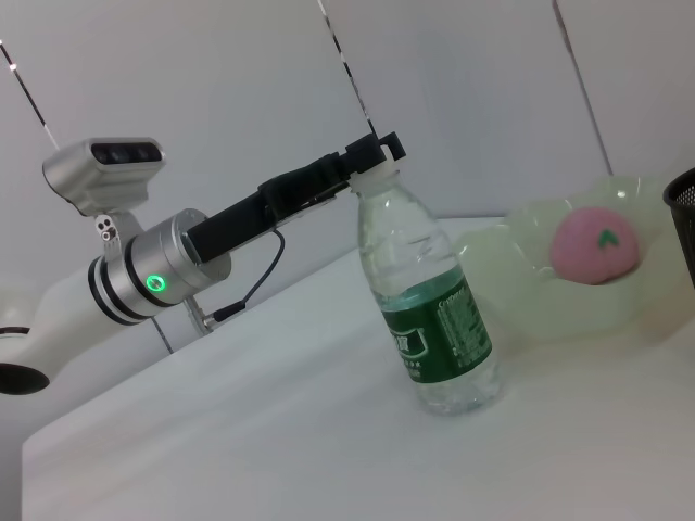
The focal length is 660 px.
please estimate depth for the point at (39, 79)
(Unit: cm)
The point at (39, 79) sits about 78.8 cm away.
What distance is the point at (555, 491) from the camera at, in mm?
About 329 mm.
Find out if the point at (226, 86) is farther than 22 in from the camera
yes
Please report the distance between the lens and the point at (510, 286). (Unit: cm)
Somewhere near 55.0 cm.
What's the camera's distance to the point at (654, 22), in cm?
Close to 53.1 cm.
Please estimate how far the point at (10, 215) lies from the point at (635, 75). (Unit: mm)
They're about 693 mm apart.
